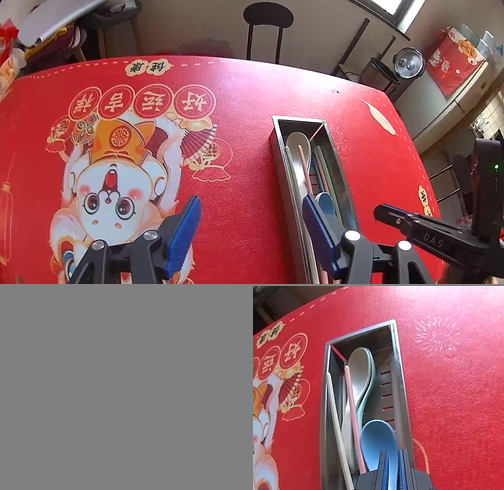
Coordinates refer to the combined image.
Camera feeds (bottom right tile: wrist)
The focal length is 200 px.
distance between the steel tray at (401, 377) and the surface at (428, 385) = 4.7 cm
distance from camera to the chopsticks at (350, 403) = 22.1 cm
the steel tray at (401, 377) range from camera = 19.3 cm
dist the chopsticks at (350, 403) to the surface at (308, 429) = 8.5 cm
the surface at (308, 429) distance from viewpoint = 25.8 cm
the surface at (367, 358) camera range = 23.3 cm
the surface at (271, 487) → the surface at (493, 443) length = 30.6 cm
